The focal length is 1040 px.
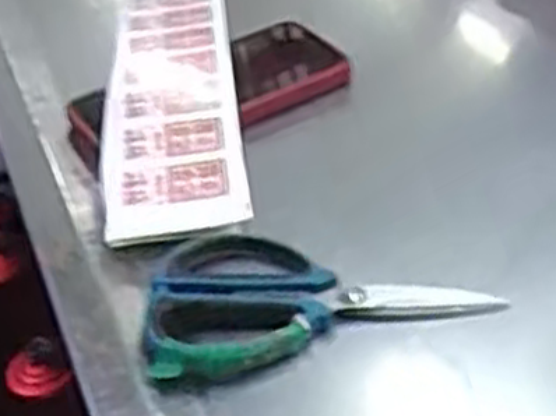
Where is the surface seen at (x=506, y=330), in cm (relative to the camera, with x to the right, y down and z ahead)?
(10.5, 5.6, 47.3)

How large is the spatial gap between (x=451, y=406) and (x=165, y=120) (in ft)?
0.899

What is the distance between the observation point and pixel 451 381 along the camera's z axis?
459mm

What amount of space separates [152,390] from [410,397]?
4.48 inches

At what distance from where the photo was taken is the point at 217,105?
0.645m

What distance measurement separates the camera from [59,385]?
108.5 centimetres

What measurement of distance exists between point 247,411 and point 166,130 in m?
0.223

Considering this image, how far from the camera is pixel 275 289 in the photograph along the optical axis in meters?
0.504

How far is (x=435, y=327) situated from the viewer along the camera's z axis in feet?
1.593

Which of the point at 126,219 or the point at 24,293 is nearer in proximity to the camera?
the point at 126,219

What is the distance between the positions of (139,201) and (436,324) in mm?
181

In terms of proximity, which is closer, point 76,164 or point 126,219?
point 126,219

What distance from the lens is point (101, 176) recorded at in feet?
1.987

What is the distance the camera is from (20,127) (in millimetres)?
793

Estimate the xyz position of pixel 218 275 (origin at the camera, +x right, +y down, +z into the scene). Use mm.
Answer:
(-29, 33, 517)

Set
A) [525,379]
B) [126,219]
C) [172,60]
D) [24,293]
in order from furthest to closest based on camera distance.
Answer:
[24,293] → [172,60] → [126,219] → [525,379]

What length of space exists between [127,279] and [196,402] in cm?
10.0

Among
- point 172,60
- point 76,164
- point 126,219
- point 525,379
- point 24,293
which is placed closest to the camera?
point 525,379

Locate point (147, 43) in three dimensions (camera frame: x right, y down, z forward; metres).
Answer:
(-0.090, -0.113, 0.734)

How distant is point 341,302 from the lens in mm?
497

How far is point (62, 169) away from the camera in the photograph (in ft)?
2.063

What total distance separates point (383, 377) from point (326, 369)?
0.091 feet
